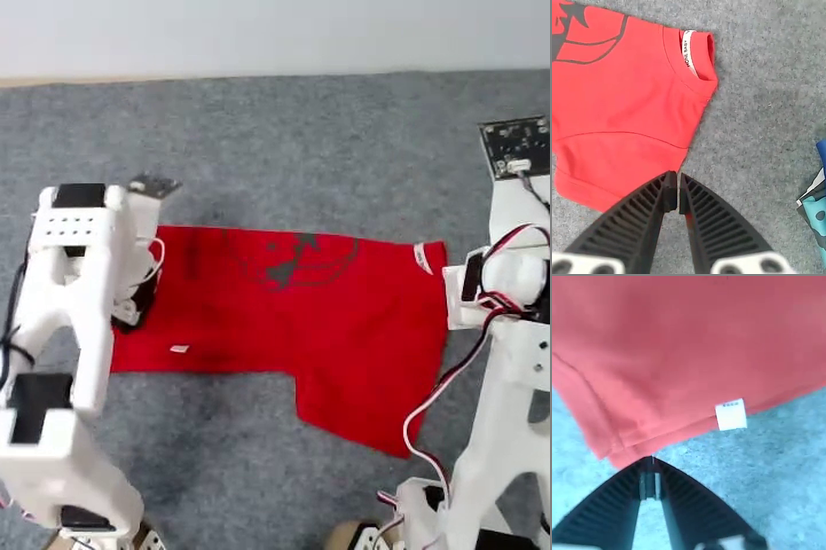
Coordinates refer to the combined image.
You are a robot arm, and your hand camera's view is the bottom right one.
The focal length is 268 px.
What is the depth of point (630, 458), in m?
0.179
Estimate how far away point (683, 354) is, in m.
0.142
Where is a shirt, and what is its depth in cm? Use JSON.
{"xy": [687, 348], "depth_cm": 14.0}
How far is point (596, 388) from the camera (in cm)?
14.9
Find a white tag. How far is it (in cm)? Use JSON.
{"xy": [730, 415], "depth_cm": 16.0}
